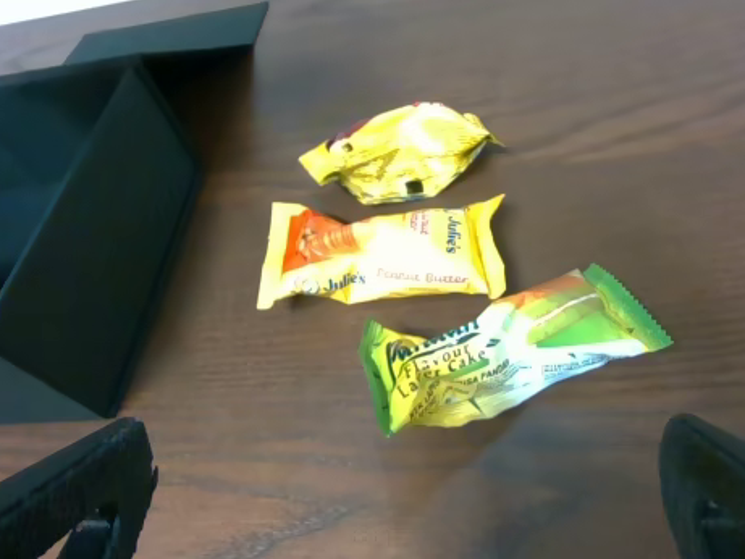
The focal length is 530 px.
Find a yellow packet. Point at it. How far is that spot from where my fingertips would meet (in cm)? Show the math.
Where the fingertips would meet: at (396, 457), depth ≈ 9.5 cm
Yellow packet: at (414, 252), depth ≈ 25.0 cm
Forward = object depth - fingertip depth = 25.0 - 9.5 = 15.5 cm
Right of the fingertips ≈ 0.8 cm
Down from the fingertips ≈ -4.1 cm
Distance = √(forward² + right² + down²) = √(15.5² + 0.8² + (-4.1)²) = 16.1 cm
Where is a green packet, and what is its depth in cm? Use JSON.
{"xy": [555, 330], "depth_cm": 20.9}
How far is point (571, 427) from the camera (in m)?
0.207
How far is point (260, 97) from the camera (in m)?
0.392
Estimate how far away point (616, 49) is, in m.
0.354
